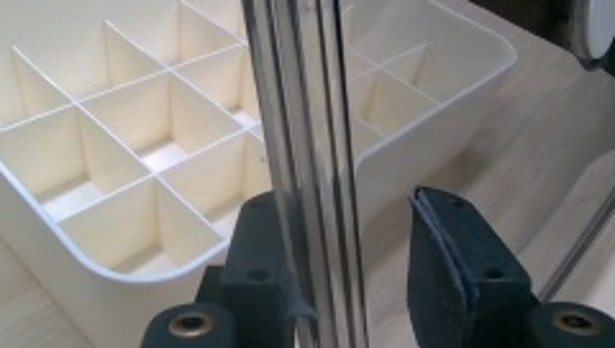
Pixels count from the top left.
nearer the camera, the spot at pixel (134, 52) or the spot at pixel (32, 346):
the spot at pixel (32, 346)
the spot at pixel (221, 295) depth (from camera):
0.076 m
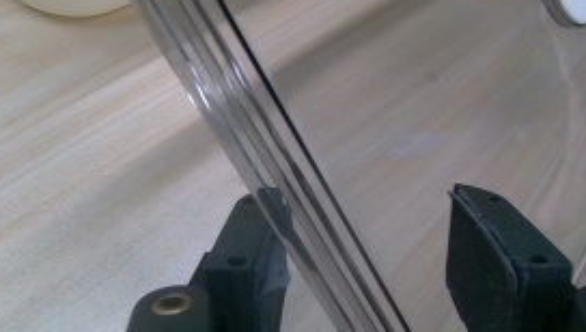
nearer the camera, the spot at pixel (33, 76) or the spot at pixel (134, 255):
the spot at pixel (134, 255)
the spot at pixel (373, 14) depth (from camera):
0.217 m
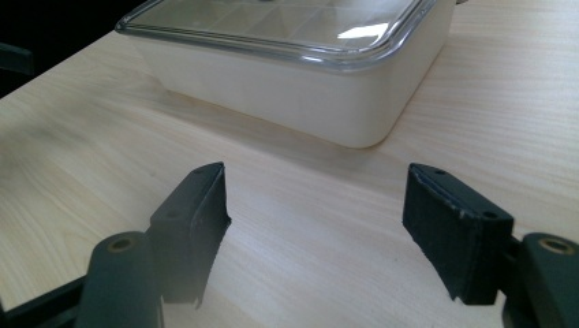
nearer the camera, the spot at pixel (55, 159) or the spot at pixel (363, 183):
the spot at pixel (363, 183)
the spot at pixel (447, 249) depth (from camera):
0.078 m
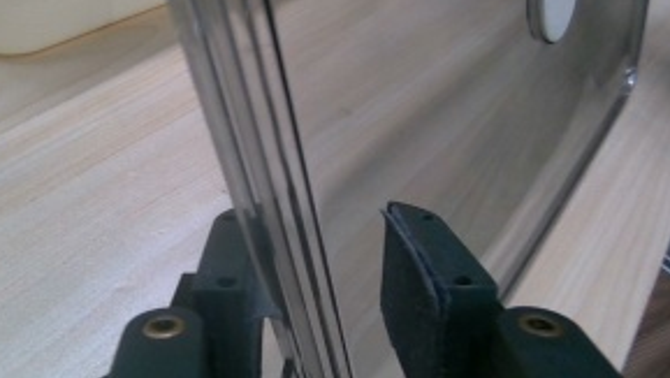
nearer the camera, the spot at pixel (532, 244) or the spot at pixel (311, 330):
the spot at pixel (311, 330)
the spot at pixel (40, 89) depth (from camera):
0.181 m
